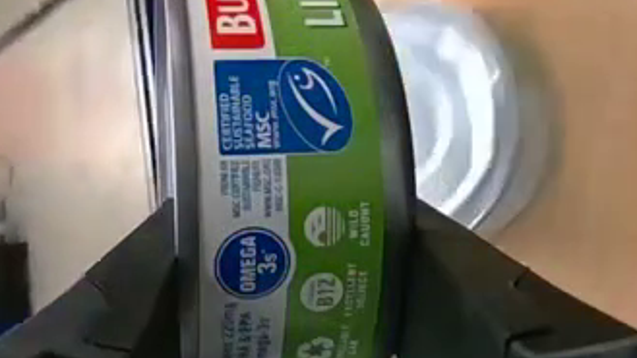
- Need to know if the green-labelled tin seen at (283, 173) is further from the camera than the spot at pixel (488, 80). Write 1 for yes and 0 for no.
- 0
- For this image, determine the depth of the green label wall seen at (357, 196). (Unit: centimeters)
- It's about 8.8 cm away.
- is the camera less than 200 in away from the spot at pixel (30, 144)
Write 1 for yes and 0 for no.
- 1
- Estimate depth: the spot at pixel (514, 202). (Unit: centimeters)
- I'd say 21.5 cm.
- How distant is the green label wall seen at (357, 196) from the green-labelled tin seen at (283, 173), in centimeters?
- Straight line: 1.1 cm.
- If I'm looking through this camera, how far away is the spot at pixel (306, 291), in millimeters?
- About 89 mm from the camera.
